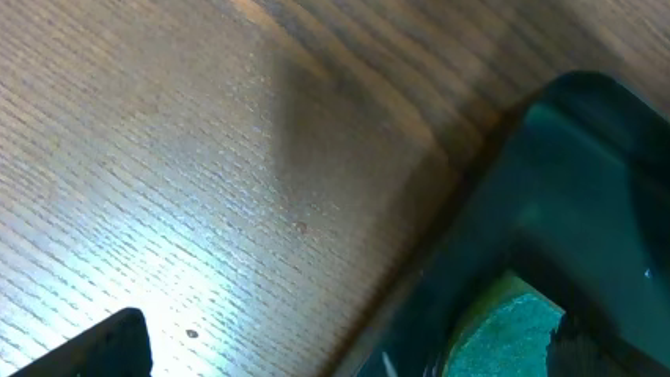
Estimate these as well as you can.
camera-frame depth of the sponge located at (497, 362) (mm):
198
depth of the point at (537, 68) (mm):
221
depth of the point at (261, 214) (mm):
214
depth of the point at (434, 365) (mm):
223
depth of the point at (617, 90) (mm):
223
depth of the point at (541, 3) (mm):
220
